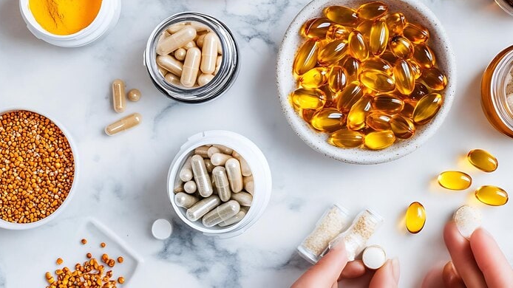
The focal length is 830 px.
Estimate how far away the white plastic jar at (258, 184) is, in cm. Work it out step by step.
Edge pixels: (219, 129), (219, 237)
True size ≈ 6.3 cm
Size in the image = 237 − 129 = 108 px
Distance from the camera = focal length × true size / size in the image = 830 × 6.3 / 108 = 48.4 cm
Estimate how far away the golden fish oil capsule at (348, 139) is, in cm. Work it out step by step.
Edge pixels: (329, 135), (363, 142)
True size ≈ 2.0 cm
Size in the image = √((363 − 329)² + (142 − 135)²) = 35 px
Distance from the camera = focal length × true size / size in the image = 830 × 2.0 / 35 = 47.4 cm
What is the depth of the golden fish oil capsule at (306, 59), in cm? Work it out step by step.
Edge pixels: (311, 39), (301, 75)
True size ≈ 2.1 cm
Size in the image = √((311 − 301)² + (75 − 39)²) = 37 px
Distance from the camera = focal length × true size / size in the image = 830 × 2.1 / 37 = 47.1 cm
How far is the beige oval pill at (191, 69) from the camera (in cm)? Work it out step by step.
Edge pixels: (194, 46), (187, 87)
True size ≈ 2.4 cm
Size in the image = √((194 − 187)² + (87 − 46)²) = 42 px
Distance from the camera = focal length × true size / size in the image = 830 × 2.4 / 42 = 47.4 cm
